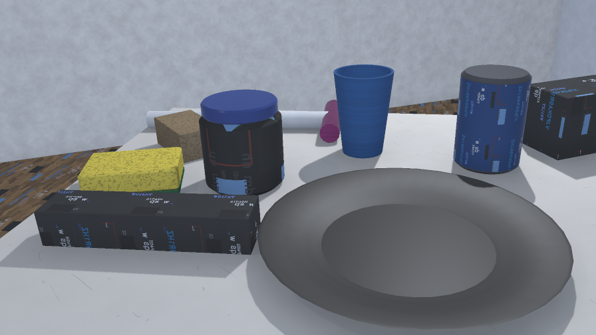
d(the sponge @ (x=134, y=171), the box @ (x=150, y=221)): 11.9 centimeters
the point at (x=436, y=127) camera depth: 74.6 centimeters
lens-to-box @ (x=150, y=221) distance: 46.3 centimeters
the point at (x=593, y=236) distance to camera: 47.2 centimeters
the cup @ (x=363, y=108) depth estimate: 61.9 centimeters
